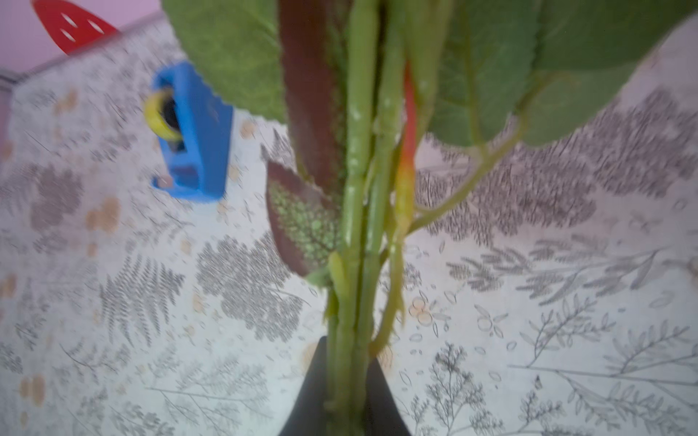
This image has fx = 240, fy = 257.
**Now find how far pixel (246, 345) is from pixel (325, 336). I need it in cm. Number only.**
17.2

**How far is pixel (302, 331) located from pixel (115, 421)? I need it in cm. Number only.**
27.5

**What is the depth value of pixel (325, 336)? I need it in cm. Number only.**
9.3

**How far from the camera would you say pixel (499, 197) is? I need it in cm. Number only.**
16.3

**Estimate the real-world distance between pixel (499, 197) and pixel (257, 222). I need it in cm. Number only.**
20.1

